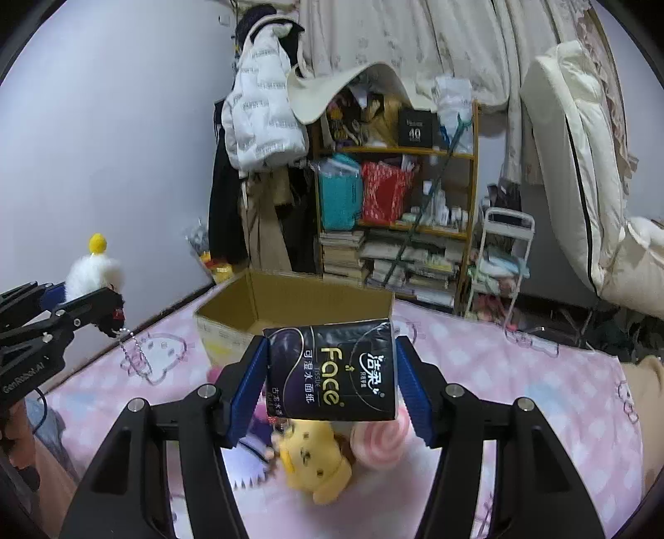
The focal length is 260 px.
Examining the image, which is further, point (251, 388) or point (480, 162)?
point (480, 162)

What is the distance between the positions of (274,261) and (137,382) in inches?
38.30

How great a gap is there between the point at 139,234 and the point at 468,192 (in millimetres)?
1559

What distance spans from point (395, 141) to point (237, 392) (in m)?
1.11

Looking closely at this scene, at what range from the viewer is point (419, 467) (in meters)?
0.22

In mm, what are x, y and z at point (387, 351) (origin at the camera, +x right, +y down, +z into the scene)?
(25, 33, 105)

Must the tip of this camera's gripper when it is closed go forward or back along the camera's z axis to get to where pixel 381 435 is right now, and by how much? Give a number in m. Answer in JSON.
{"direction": "forward", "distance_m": 0.086}

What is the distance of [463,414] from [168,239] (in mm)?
1355

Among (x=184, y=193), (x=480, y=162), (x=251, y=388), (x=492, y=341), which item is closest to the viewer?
(x=251, y=388)

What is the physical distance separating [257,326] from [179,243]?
3.224 ft

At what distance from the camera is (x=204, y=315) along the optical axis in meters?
0.33

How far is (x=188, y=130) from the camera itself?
101.6 cm

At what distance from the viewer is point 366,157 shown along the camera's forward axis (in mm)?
1012

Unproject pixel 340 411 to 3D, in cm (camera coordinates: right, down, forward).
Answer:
(0.5, 5.9, 10.0)

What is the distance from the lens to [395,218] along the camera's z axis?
3.437 ft

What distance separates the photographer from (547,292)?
1030 mm

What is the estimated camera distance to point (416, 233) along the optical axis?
42.68 inches

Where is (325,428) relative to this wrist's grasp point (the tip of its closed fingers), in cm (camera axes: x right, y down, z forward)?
(-0.7, 13.8, 12.5)

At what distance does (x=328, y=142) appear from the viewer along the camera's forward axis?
1.01 meters

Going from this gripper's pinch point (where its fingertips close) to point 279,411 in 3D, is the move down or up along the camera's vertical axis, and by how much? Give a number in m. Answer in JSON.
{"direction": "down", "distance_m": 0.027}

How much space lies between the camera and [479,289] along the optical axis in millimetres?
836

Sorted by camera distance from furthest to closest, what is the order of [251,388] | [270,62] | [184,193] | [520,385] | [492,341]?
[184,193] → [270,62] → [492,341] → [520,385] → [251,388]

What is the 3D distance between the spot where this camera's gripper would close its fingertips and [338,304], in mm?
259

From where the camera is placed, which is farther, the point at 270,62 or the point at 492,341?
the point at 270,62

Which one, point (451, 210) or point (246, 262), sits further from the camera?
point (246, 262)

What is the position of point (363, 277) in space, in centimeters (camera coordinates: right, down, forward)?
(15.6, 1.2, 121.5)

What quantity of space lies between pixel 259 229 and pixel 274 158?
1.408ft
